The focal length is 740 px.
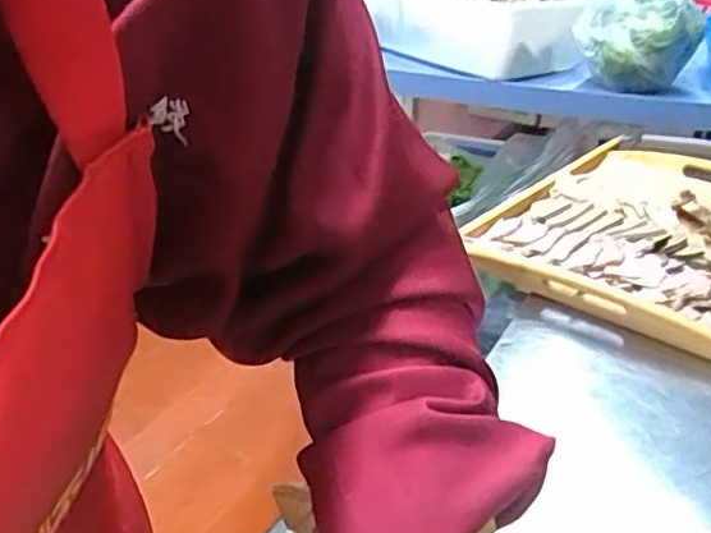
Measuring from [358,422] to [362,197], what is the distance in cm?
8.3

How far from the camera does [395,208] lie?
0.285 meters

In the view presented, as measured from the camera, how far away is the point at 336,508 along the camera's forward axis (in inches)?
10.65

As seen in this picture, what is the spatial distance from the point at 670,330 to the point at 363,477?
0.417 m

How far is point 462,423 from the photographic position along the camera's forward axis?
26.6 cm

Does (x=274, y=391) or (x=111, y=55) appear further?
(x=274, y=391)

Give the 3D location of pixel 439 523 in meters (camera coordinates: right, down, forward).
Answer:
(0.028, 0.087, 0.249)

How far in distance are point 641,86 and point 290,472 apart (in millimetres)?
1062

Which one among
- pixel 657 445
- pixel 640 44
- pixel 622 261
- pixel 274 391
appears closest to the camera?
pixel 657 445

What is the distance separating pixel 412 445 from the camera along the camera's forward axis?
0.848ft

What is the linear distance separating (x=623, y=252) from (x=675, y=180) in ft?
0.738

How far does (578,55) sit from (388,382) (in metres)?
0.908

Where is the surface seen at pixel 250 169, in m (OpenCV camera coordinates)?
(-0.036, -0.033, 0.255)

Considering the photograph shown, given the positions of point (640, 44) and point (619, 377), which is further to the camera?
point (640, 44)

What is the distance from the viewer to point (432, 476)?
0.254 metres

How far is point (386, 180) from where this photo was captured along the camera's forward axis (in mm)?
285

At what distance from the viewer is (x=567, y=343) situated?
60.7 centimetres

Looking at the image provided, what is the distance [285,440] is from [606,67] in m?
1.053

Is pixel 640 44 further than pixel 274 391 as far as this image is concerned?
No

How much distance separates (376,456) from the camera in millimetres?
260

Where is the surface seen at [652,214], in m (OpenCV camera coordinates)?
(0.328, -0.058, 0.808)

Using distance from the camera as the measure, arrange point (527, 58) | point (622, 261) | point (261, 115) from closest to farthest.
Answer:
point (261, 115)
point (622, 261)
point (527, 58)

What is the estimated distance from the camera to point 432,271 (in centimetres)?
29.4
